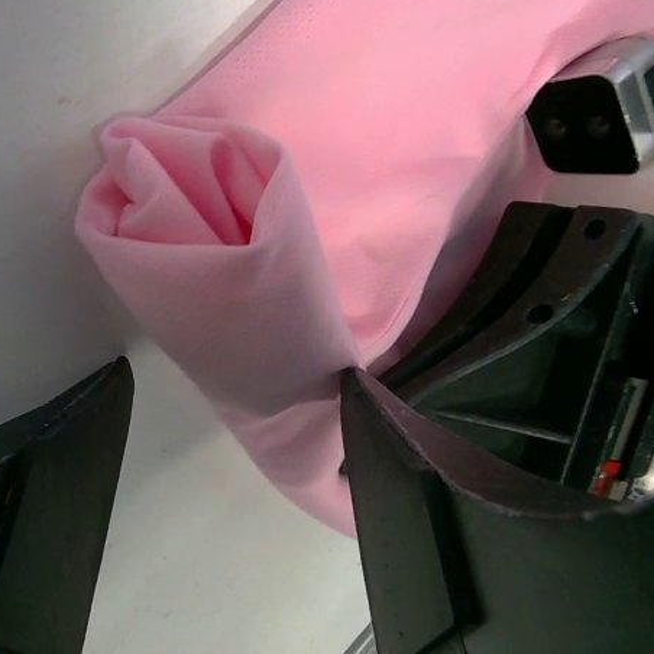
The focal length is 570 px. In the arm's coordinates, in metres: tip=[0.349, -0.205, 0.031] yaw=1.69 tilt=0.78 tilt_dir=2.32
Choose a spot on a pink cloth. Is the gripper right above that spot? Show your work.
Pink cloth: pixel (269, 220)
Spot straight below the gripper: (234, 377)
Gap right in the picture ≈ 0.001 m
Gap up in the picture ≈ 0.045 m
Picture right, in the arm's axes = (cos(yaw), sin(yaw)) = (cos(1.69), sin(1.69)) = (-0.119, 0.993)
Picture up, in the arm's axes = (-sin(yaw), cos(yaw)) = (-0.993, -0.119)
Move = gap right × picture right + gap up × picture up = 0.001 × (-0.119, 0.993) + 0.045 × (-0.993, -0.119) = (-0.045, -0.004) m
Target = tip + move = (0.349, -0.205) + (-0.045, -0.004) = (0.304, -0.209) m
Distance to move = √((-0.045)² + (-0.004)²) = 0.045 m
Lined up (within 0.02 m)? 0.045 ≥ 0.02, so no
